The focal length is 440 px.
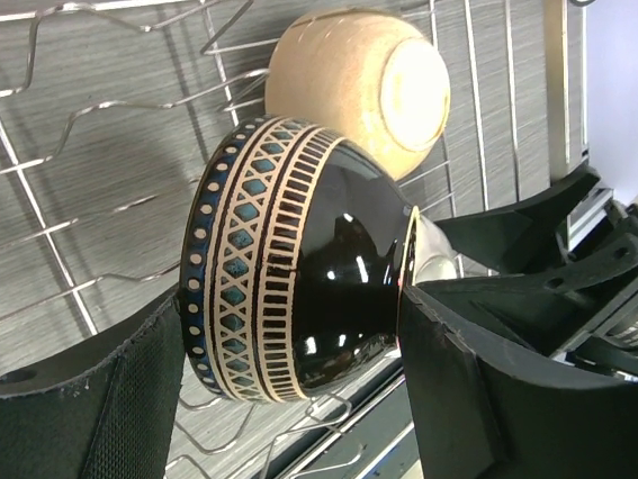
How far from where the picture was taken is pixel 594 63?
601 millimetres

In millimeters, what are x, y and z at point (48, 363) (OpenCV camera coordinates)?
(-49, 23, 79)

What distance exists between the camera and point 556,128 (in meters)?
0.306

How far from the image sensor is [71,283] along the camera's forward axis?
229mm

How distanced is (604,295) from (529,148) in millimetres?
343

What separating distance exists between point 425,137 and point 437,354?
0.176 meters

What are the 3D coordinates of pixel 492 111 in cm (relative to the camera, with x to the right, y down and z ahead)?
(18.1, -13.3, 46.2)

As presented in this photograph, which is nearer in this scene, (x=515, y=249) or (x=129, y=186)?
(x=129, y=186)

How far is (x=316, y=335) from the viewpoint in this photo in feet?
0.410

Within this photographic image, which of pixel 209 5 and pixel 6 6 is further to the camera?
pixel 209 5

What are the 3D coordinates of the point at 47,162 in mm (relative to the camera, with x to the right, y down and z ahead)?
(-134, -38, 213)

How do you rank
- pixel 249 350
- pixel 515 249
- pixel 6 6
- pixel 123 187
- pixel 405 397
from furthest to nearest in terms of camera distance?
1. pixel 405 397
2. pixel 515 249
3. pixel 123 187
4. pixel 6 6
5. pixel 249 350

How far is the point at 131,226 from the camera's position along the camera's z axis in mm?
244

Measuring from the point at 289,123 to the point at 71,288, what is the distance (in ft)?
0.538

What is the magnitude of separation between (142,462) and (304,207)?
0.234ft

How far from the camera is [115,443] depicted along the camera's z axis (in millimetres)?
77

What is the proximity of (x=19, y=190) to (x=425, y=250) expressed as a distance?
230 millimetres

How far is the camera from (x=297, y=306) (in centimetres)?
12.1

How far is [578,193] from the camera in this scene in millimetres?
286

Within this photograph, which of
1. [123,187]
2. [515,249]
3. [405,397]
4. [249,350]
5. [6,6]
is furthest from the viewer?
[405,397]

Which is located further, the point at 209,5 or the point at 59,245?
the point at 209,5

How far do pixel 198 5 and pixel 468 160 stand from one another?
0.303 m

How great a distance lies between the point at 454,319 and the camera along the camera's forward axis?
10.9 centimetres
